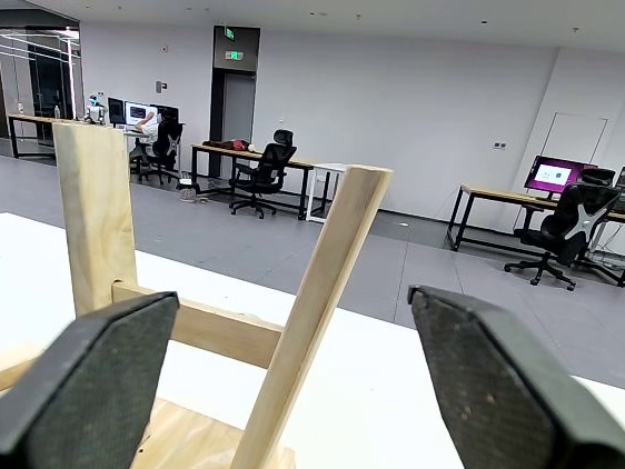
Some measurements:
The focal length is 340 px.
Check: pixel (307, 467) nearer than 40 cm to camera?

yes

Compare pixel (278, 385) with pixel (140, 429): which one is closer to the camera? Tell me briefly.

Pixel (140, 429), it seems.

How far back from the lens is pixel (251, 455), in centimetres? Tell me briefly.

That's 17 cm.

